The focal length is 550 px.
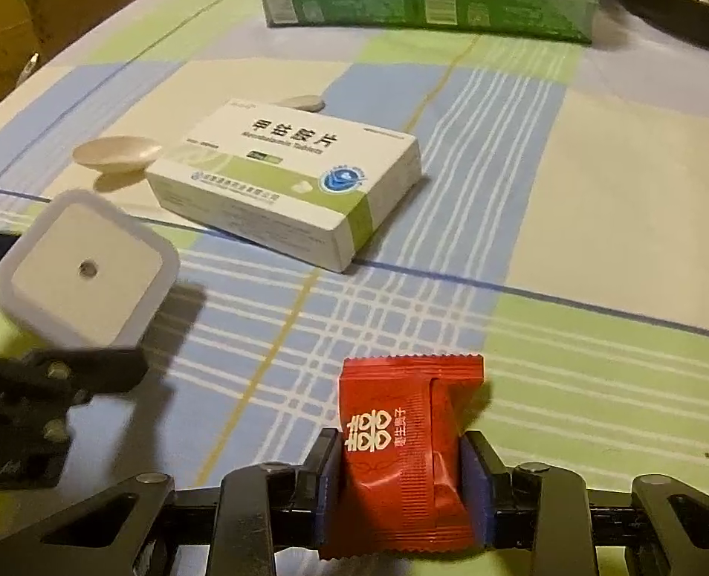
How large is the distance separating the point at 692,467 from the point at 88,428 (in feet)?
0.712

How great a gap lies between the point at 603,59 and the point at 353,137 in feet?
0.672

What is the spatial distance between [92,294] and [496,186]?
181mm

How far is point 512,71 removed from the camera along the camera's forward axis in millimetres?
325

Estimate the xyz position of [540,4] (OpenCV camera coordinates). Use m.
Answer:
(0.124, -0.197, 0.332)

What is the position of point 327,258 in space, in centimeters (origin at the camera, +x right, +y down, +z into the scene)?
(-1.1, -1.2, 22.5)

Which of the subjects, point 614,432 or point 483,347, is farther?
point 483,347

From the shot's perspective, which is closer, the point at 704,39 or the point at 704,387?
the point at 704,387

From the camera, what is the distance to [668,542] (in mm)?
62

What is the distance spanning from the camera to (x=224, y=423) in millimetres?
188

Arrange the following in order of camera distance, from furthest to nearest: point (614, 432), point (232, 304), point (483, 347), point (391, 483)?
1. point (232, 304)
2. point (483, 347)
3. point (614, 432)
4. point (391, 483)

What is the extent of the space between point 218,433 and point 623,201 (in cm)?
20.1

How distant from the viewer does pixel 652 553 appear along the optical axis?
0.066 m

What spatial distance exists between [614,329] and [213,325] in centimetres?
15.5

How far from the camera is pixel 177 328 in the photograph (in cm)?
22.1

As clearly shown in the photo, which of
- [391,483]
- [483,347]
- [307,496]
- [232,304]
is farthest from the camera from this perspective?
[232,304]

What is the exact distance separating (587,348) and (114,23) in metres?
0.573

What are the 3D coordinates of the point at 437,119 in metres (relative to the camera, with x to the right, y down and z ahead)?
(0.045, -0.094, 0.296)

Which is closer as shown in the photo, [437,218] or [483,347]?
[483,347]

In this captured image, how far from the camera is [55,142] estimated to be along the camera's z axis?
0.356 m

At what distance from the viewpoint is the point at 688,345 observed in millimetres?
180

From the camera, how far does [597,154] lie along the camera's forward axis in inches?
10.26

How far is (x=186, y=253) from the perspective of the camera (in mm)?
251
